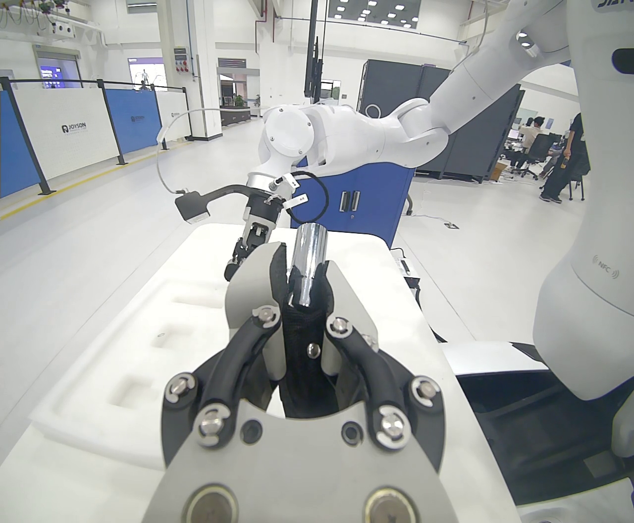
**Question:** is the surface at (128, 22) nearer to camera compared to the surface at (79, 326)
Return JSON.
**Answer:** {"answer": false}

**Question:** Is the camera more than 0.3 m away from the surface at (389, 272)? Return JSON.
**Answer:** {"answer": true}

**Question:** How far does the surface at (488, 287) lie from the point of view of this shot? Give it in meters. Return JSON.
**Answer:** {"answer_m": 1.66}

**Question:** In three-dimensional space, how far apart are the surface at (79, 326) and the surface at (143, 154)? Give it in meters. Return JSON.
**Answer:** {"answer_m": 4.37}

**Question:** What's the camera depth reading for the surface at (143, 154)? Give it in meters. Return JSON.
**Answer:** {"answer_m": 4.27}

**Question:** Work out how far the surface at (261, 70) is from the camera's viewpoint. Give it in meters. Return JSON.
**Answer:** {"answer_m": 6.09}

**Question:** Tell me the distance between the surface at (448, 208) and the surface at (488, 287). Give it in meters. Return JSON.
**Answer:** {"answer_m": 1.65}

